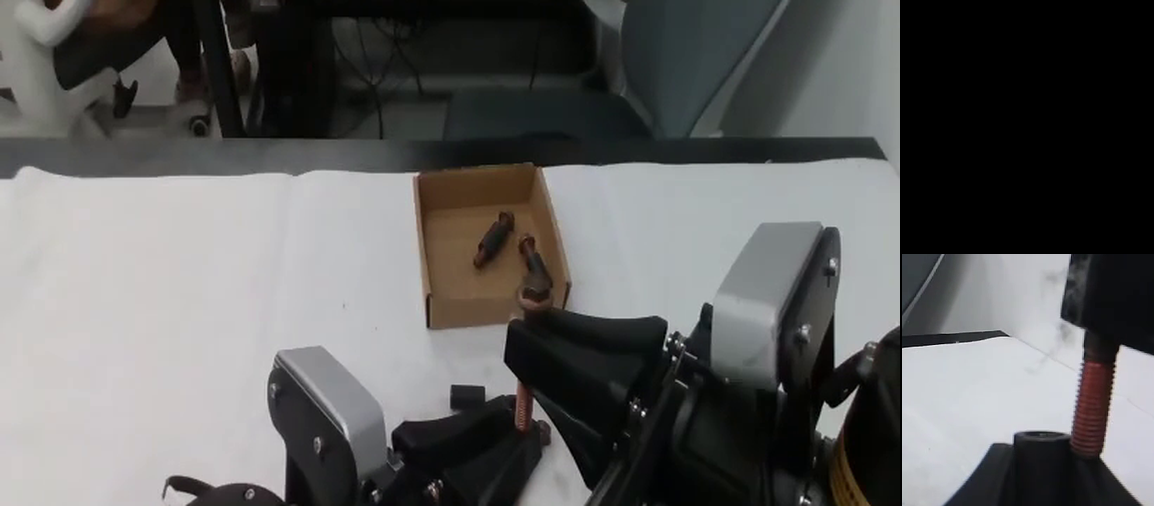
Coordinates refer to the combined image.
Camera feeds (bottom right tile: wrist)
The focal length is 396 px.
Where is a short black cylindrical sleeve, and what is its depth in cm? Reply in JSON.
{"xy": [1040, 501], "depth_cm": 10.4}
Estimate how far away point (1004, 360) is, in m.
0.702
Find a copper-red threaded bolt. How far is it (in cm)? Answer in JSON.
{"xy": [1092, 410], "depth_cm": 10.0}
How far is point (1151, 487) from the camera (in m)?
0.476
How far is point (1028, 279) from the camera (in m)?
0.808
